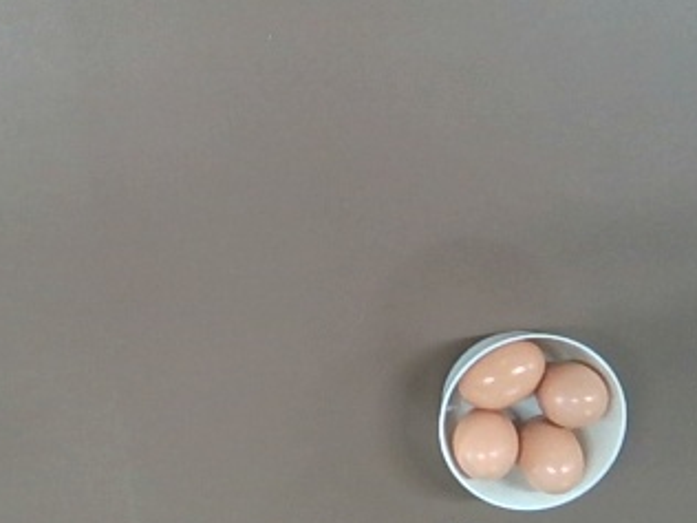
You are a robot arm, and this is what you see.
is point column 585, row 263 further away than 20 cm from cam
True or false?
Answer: True.
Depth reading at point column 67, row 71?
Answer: Approx. 53.1 cm.
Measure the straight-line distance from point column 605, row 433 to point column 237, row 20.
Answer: Approx. 35.6 cm.
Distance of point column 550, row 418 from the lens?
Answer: Approx. 56.4 cm.
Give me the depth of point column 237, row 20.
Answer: Approx. 53.5 cm.
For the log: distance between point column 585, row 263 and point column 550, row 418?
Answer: Approx. 10.6 cm.
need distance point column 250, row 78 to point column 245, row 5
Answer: Approx. 4.6 cm.
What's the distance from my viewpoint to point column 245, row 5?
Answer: Approx. 53.4 cm.
